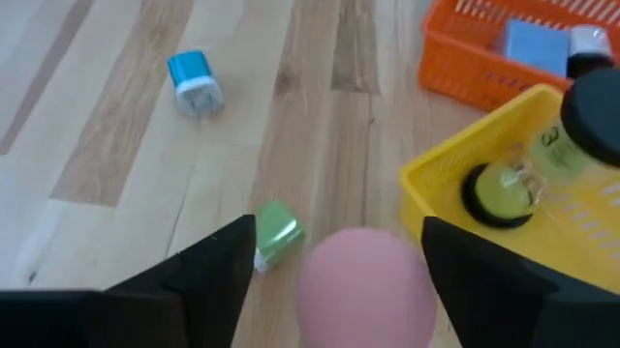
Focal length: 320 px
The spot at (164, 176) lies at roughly 21.7 cm from the camera.
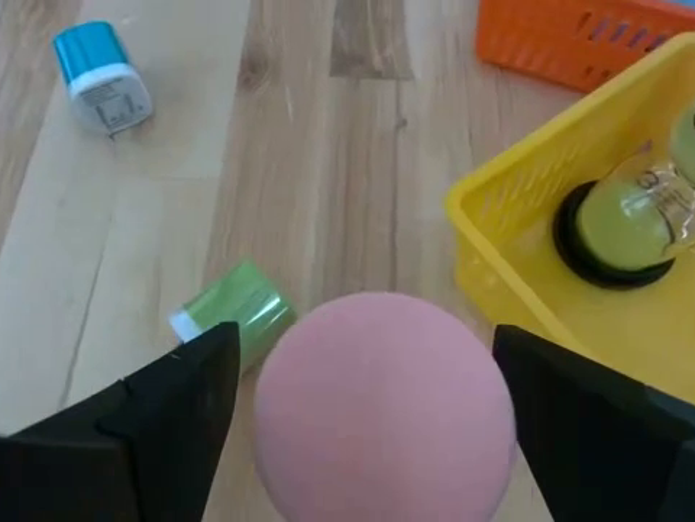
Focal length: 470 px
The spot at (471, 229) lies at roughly 13.5 cm from the camera.
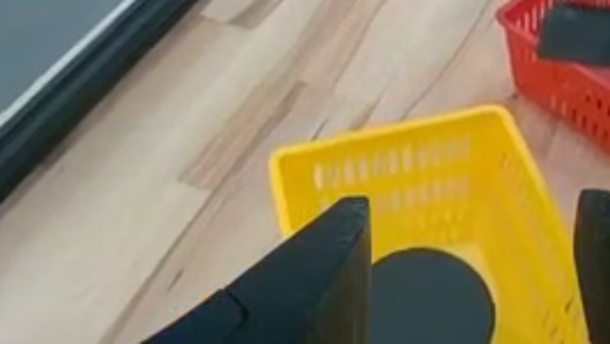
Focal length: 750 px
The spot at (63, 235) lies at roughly 39.3 cm from the camera.
